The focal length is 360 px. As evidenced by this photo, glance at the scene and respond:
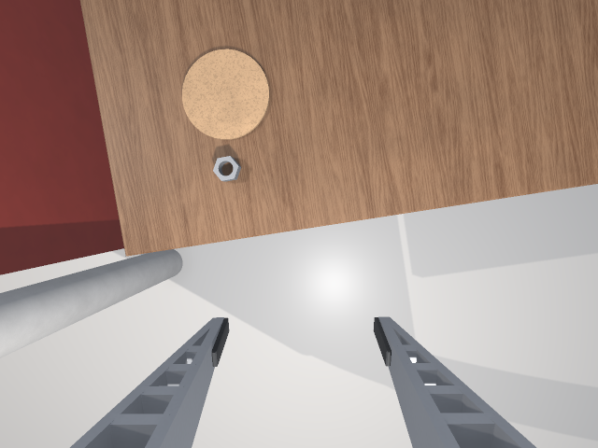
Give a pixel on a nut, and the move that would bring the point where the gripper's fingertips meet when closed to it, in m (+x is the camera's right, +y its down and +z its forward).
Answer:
[220, 166], offset (-0.090, -0.103, 0.270)

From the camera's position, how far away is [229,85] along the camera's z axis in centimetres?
40.7

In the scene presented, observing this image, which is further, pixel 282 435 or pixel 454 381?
pixel 282 435

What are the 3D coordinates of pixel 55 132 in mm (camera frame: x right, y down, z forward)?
(-577, -218, 856)

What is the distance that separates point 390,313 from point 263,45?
86.8 centimetres

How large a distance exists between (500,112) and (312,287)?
778 millimetres

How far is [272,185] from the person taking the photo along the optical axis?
1.356 ft

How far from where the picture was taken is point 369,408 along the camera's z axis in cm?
108.9

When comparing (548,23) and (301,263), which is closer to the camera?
(548,23)

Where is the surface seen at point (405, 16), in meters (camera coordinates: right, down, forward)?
(0.117, -0.227, 0.394)

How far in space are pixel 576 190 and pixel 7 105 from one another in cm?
140.7

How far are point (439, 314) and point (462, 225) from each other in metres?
0.268

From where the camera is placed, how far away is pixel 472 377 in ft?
3.485

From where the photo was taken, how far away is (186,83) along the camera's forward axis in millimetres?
410

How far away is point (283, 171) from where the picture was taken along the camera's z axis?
16.21 inches

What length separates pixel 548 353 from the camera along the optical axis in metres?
1.043

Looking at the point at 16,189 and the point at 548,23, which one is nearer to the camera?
the point at 548,23

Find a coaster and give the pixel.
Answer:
(225, 94)

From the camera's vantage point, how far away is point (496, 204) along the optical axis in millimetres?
1032
